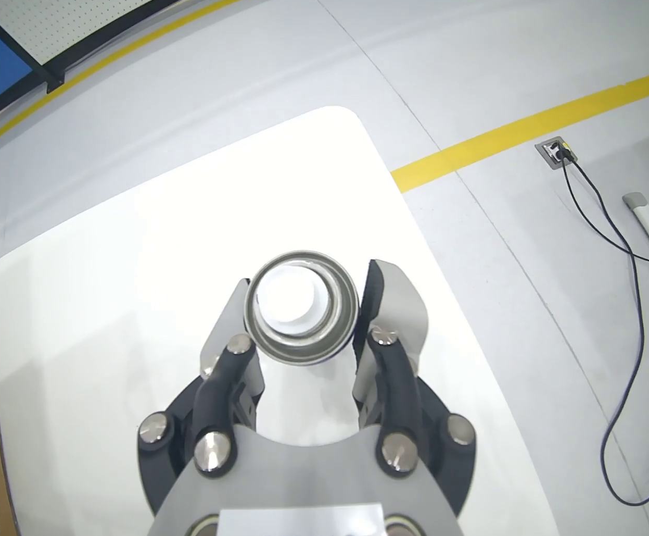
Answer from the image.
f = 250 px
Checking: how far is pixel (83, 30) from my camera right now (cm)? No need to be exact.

Maybe 122 cm.

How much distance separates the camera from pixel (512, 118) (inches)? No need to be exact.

Roughly 39 in from the viewpoint.

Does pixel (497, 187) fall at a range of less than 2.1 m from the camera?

yes

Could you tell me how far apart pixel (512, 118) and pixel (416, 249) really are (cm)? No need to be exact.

roughly 124 cm

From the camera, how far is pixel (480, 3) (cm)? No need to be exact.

Depth: 119 cm.

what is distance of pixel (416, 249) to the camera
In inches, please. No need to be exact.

About 7 in.

